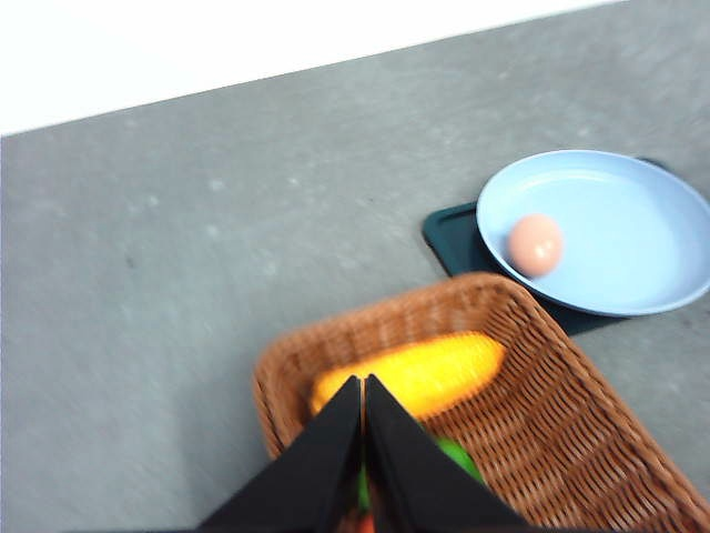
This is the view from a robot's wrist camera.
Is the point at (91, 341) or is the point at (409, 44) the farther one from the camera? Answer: point at (409, 44)
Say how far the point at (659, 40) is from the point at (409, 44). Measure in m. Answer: 0.377
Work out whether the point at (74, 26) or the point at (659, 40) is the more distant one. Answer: point at (659, 40)
